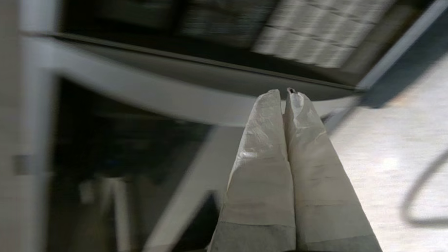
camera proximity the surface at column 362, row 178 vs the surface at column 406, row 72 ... surface at column 406, row 72
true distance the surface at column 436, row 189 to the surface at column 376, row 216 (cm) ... 6.2
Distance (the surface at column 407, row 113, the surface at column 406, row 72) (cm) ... 3.5
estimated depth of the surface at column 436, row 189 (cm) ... 23.2
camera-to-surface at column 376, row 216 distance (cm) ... 27.6
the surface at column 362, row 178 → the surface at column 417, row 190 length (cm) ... 5.4
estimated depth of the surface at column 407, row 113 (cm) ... 25.6
